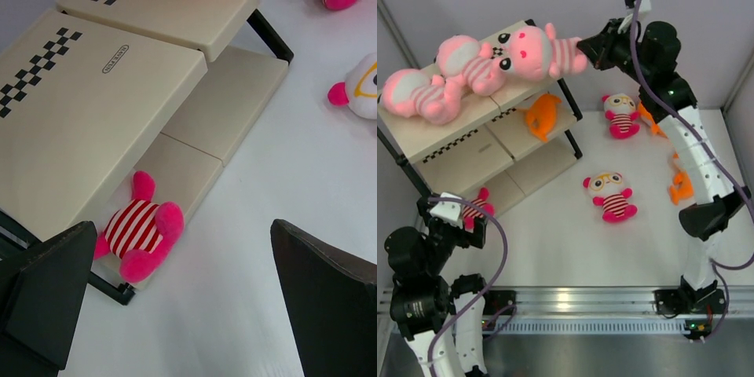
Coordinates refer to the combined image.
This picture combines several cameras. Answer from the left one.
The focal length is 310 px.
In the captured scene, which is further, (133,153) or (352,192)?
(352,192)

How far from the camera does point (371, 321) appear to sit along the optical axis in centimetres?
7.1

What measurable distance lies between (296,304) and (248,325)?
31.1 cm

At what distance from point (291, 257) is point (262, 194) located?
358 millimetres

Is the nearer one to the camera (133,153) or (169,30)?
(133,153)

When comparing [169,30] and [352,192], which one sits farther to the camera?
[352,192]

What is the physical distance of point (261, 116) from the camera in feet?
1.755

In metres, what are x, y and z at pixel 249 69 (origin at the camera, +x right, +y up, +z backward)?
(0.110, 0.216, -0.558)

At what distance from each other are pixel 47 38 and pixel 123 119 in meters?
0.182

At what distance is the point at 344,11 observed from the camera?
0.611m

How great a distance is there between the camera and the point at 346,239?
0.422 m

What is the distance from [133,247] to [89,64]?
21.7 centimetres

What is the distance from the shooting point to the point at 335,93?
494 millimetres

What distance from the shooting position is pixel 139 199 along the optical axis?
41.0 cm

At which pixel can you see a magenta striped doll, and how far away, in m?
(140, 228), 0.382 m

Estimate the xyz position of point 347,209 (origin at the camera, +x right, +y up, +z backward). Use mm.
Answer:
(226, -31, -439)

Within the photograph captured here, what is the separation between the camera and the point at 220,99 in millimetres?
539

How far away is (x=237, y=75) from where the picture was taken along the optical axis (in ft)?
1.826
